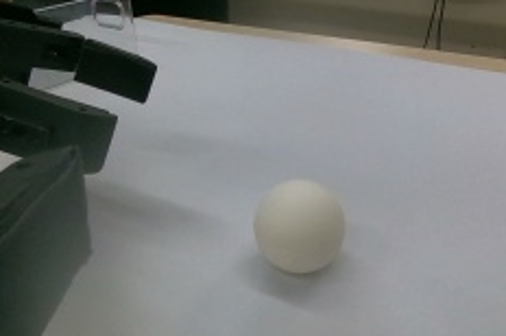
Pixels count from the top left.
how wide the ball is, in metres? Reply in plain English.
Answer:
The real-world width of the ball is close to 0.038 meters.
